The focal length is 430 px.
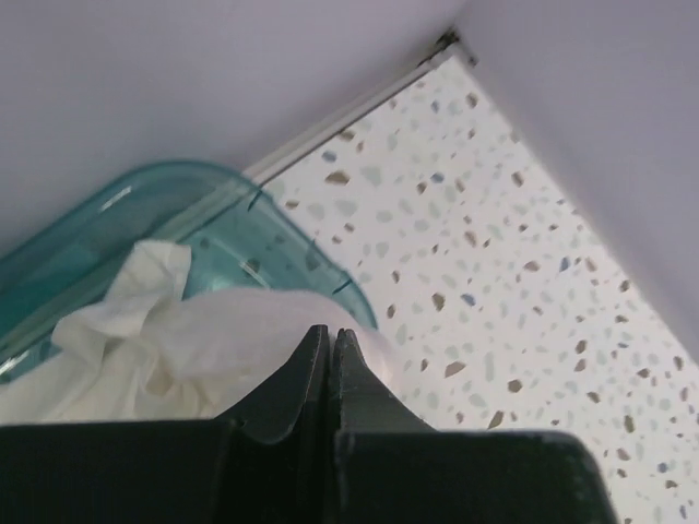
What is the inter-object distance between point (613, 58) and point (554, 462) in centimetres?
55.1

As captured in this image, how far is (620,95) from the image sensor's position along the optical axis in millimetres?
471

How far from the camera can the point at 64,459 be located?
0.103 ft

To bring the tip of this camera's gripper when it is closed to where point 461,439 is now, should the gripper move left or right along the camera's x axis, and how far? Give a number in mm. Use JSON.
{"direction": "right", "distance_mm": 16}

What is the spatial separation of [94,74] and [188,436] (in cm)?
23.0

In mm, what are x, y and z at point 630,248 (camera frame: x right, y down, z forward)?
(374, -23, 575)

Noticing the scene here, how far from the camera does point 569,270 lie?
538 mm

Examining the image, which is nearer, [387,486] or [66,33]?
[387,486]

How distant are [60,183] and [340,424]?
0.271 metres

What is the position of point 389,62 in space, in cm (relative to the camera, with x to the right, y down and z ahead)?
(3.9, -24.4, 50.9)

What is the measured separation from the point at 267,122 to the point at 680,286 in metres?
0.564

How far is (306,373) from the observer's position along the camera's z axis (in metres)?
0.098

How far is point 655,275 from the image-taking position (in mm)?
574

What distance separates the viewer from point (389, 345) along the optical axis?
42.4 centimetres

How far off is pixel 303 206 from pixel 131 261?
171 mm

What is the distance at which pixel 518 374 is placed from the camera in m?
0.481

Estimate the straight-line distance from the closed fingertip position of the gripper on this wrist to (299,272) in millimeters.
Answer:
278

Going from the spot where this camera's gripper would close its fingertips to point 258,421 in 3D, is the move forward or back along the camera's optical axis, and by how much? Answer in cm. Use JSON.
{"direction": "back", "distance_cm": 7.8}

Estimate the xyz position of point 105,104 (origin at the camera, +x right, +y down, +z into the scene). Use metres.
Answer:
(-0.135, -0.087, 0.227)

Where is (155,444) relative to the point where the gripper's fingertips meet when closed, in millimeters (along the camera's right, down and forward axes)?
(-7, -11, -116)

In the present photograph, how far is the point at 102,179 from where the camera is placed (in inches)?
11.38

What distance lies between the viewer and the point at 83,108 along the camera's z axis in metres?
0.218

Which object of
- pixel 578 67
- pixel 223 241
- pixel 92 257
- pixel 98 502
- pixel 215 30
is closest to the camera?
pixel 98 502

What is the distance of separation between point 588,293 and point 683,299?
5.85 inches

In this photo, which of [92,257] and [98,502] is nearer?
[98,502]

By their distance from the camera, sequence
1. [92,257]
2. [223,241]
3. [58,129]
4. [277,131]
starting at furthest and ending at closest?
[277,131], [223,241], [92,257], [58,129]

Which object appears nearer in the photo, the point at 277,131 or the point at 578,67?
the point at 277,131
